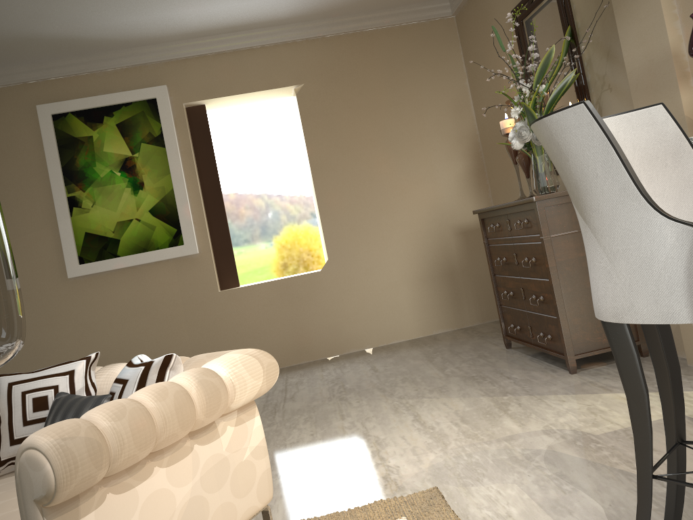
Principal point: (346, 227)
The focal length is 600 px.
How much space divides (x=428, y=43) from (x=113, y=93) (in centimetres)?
227

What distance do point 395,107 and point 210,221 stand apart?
1570 mm

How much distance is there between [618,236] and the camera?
1061mm

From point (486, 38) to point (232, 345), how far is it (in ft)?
8.83

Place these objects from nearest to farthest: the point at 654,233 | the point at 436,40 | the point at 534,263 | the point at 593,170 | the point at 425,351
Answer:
1. the point at 654,233
2. the point at 593,170
3. the point at 534,263
4. the point at 425,351
5. the point at 436,40

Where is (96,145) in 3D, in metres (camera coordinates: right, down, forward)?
(-1.70, -0.56, 4.06)

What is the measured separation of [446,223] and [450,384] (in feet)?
5.52

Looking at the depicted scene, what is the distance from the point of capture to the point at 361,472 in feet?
6.62

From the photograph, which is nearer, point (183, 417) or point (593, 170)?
point (593, 170)

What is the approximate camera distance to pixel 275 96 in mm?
4468

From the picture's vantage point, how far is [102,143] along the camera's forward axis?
407cm

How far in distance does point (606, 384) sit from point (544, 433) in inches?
21.8

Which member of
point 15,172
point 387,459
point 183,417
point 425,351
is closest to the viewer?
point 183,417

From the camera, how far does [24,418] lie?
1.54 m

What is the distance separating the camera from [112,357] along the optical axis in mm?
4048

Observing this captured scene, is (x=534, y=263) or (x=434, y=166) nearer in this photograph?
(x=534, y=263)

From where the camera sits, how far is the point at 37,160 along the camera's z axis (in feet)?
13.3

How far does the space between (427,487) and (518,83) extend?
1771 mm

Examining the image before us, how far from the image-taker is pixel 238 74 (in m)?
4.24

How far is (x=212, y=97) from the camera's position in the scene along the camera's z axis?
13.8ft

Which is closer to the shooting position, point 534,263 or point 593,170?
point 593,170

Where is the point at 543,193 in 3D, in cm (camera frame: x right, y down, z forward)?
(91, -16, 276)

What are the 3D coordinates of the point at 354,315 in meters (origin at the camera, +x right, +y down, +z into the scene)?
(0.06, 0.62, 4.26)
